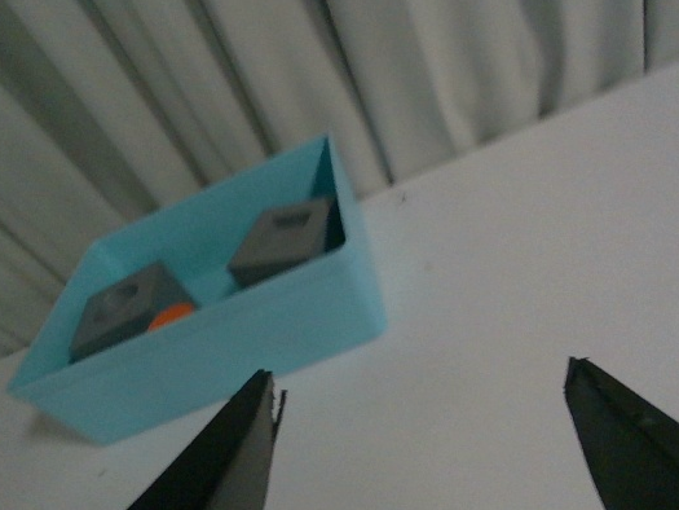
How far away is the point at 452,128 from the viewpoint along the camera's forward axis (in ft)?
1.877

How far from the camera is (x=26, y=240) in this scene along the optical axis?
2.071 feet

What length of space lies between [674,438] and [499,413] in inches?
10.56

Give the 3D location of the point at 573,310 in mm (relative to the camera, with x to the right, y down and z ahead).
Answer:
(165, 39, 357)

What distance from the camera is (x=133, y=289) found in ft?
1.629

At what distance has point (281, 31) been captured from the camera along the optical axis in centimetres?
52.4

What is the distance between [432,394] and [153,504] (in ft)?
1.011

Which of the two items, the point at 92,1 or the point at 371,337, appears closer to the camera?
the point at 371,337

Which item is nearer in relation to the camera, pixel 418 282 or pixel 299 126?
pixel 418 282

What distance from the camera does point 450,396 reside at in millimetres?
348

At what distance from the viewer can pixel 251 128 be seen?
580mm

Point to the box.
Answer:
(220, 338)

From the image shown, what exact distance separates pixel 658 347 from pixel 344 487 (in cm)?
21.9

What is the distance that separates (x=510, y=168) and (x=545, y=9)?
0.203 meters

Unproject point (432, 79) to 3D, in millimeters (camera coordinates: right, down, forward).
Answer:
(105, -197, 576)

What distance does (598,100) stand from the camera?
51.8 centimetres

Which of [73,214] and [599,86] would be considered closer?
[599,86]

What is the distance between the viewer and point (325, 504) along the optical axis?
1.082 feet
